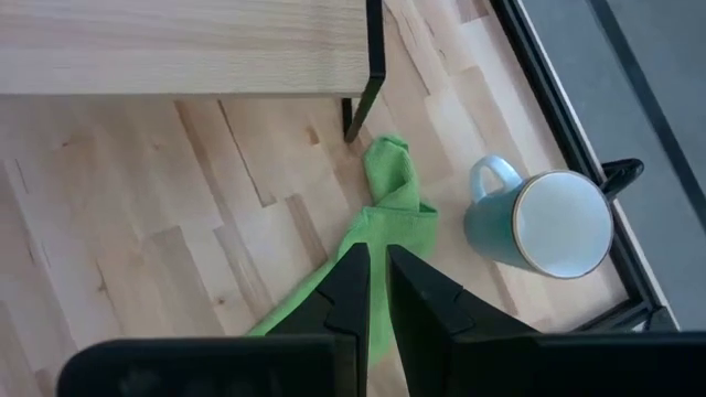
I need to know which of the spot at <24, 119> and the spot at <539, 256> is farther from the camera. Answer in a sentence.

The spot at <24, 119> is further.

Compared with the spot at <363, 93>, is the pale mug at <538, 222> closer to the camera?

nope

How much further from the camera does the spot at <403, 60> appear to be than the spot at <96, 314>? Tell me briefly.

7.0 cm more distance.

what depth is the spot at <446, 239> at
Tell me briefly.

Approximately 41.3 cm.

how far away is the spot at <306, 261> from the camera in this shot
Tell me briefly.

Approximately 39.1 cm.

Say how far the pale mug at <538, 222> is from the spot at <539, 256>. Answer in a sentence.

I get 2.9 cm.

